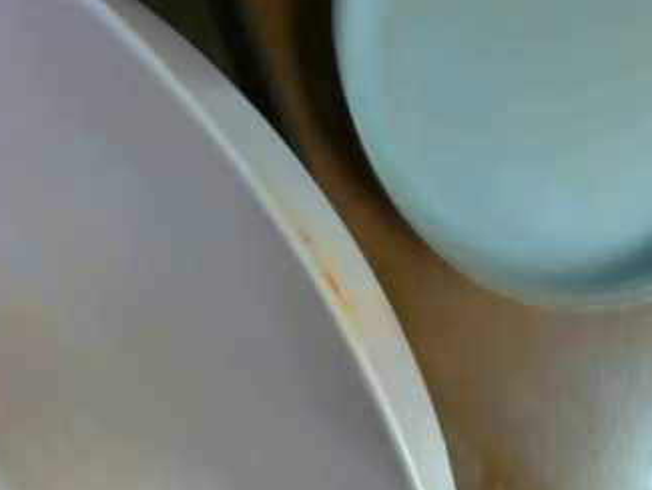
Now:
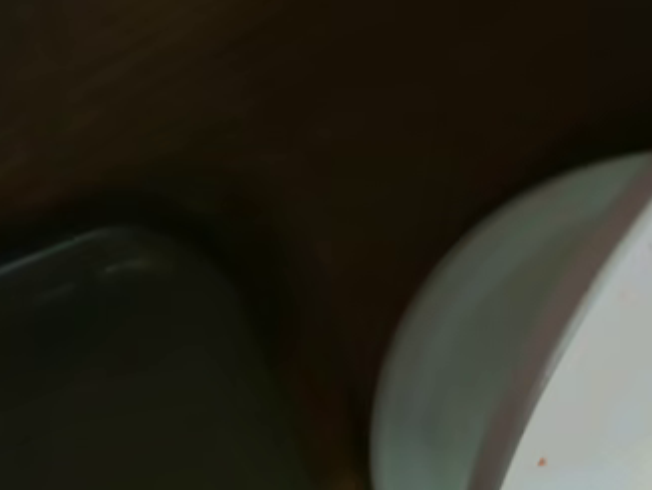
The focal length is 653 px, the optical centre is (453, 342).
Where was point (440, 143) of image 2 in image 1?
out of view
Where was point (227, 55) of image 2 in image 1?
out of view
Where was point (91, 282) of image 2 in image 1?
out of view
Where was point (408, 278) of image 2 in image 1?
out of view
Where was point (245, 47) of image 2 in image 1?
out of view
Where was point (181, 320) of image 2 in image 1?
out of view
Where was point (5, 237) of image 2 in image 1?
out of view
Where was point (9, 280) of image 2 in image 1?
out of view
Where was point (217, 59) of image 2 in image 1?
out of view
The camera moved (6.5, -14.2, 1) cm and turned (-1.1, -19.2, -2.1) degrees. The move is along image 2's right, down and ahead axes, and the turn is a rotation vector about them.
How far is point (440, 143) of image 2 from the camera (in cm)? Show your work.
Match in image 1: out of view, so can't triangulate
Depth ≈ 21.6 cm
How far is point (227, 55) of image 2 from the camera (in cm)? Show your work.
Match in image 1: out of view, so can't triangulate
Depth ≈ 22.2 cm
